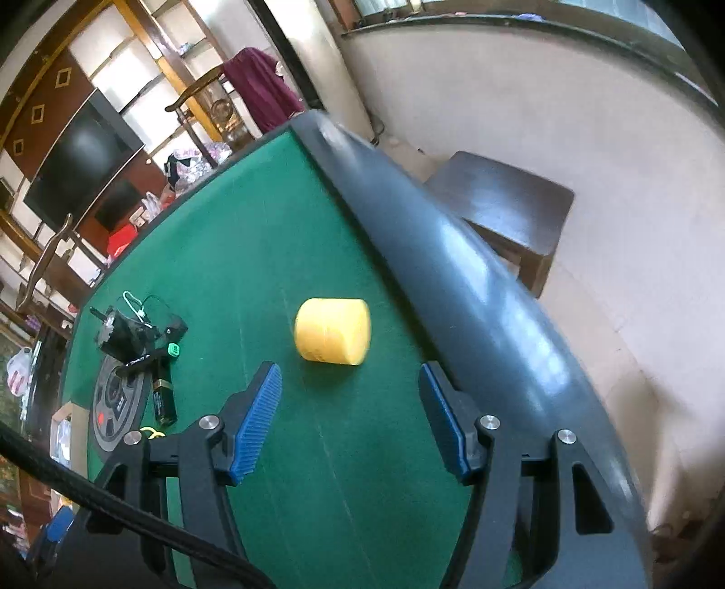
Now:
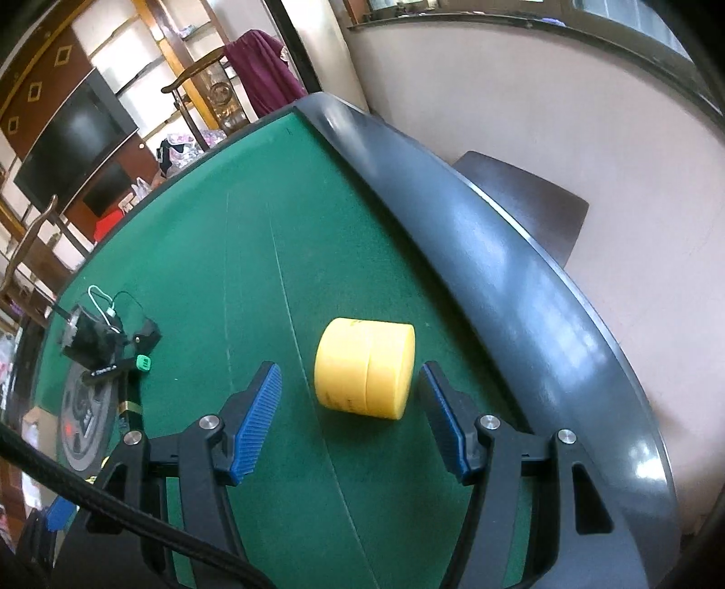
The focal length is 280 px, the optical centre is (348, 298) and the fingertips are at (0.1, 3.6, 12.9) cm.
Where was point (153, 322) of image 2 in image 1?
[180, 317]
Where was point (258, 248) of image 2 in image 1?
[262, 256]
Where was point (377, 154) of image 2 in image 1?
[354, 172]
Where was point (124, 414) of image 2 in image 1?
[159, 390]
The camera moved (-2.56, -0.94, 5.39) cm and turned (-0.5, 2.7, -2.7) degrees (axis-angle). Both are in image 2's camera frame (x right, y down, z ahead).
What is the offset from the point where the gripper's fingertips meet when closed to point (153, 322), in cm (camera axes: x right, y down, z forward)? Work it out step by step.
In image 1: (180, 317)
Lens distortion: too large to triangulate
Depth by eye ~ 20.2 cm
Right of the camera ~ -17.1 cm
Down from the camera ~ 2.1 cm
Offset = (right, down, depth) - fingertips = (-17.1, 2.1, 20.2) - (0.1, 3.6, 12.9) = (-17.2, -1.5, 7.3) cm
Between the fingers? no
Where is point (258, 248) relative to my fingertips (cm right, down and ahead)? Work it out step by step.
In image 1: (262, 256)
Lens distortion: small
Corrected for the turn = (262, 256) rotated by (0.5, -2.7, 2.7) degrees = (249, 248)
Parallax in x = 249 - 258 = -9 px, too small to triangulate
Depth by eye ~ 21.9 cm
Right of the camera ~ -7.4 cm
Down from the camera ~ -4.0 cm
Offset = (right, down, depth) - fingertips = (-7.4, -4.0, 21.9) - (0.1, 3.6, 12.9) = (-7.5, -7.6, 9.0) cm
Between the fingers? no
